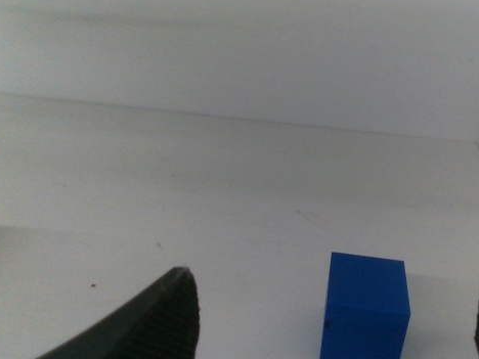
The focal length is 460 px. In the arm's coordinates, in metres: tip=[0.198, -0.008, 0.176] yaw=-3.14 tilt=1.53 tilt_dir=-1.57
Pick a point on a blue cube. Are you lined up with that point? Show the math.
Blue cube: at (367, 304)
Going straight down, the gripper lands: below the image
Offset right in the image ≈ 0.029 m
Offset up in the image ≈ 0.121 m
Image right, in the arm's axes = (cos(yaw), sin(yaw)) = (cos(-3.14), sin(-3.14)) = (-1.000, -0.002)
Image up, in the arm's axes = (-sin(yaw), cos(yaw)) = (0.002, -1.000)
Move = offset right × image right + offset up × image up = 0.029 × (-1.000, -0.002) + 0.121 × (0.002, -1.000) = (-0.029, -0.121) m
Goal = tip + move = (0.198, -0.008) + (-0.029, -0.121) = (0.169, -0.129) m
Distance to move = √((-0.029)² + (-0.121)²) = 0.124 m
Lined up (within 0.02 m)? 0.124 ≥ 0.02, so no
